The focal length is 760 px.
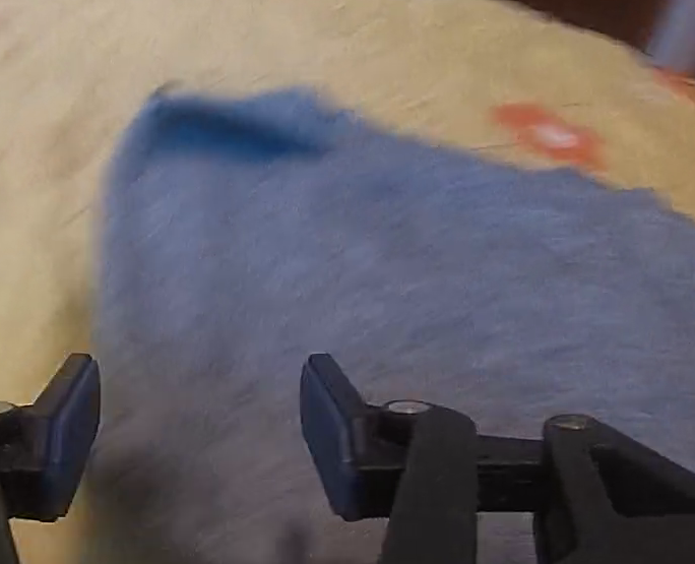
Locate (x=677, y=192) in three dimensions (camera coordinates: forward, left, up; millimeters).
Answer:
(555, -261, 62)

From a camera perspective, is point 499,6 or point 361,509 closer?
point 361,509

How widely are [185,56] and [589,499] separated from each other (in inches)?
15.87

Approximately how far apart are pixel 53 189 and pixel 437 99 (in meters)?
0.32

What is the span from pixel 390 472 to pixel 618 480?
0.101ft

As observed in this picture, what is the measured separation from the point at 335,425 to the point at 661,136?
0.65m

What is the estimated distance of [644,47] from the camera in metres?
2.67

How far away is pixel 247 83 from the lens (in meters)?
0.43

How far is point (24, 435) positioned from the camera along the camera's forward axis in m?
0.10

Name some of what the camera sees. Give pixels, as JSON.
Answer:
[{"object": "small grey knitted garment", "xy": [463, 264]}]

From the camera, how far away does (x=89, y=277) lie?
24.8 centimetres

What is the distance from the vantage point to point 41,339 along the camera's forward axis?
219 mm

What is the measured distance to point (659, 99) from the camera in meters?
0.79

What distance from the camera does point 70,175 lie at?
0.29m

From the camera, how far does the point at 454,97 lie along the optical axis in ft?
1.79

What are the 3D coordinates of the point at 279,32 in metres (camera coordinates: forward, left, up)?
(0.526, 0.046, 0.179)
